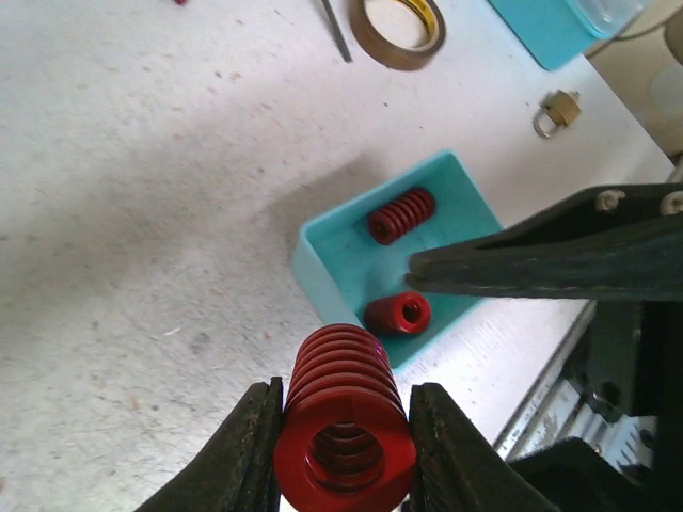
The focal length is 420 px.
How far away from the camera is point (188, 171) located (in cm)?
31.1

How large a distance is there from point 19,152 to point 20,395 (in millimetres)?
158

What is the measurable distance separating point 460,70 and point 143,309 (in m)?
0.382

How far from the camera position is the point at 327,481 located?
0.295ft

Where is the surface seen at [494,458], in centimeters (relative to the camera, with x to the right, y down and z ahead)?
(2.2, 3.0, 6.2)

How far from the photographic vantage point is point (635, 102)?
1.808 feet

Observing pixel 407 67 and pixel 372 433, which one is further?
pixel 407 67

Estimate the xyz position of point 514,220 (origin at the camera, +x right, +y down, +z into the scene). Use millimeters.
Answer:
(165, -41, 412)

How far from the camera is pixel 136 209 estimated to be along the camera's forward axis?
0.291m

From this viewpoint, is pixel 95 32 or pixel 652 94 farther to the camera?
pixel 652 94

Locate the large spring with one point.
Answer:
(343, 426)

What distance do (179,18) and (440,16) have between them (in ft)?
0.822

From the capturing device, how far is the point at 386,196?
0.323 meters

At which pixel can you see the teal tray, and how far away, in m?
(320,267), 0.258 m

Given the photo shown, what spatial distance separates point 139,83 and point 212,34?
0.257 feet

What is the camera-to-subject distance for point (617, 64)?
0.539 metres

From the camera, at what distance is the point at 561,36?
0.444 m

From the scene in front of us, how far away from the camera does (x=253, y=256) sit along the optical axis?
311 mm

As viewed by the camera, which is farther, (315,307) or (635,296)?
(315,307)
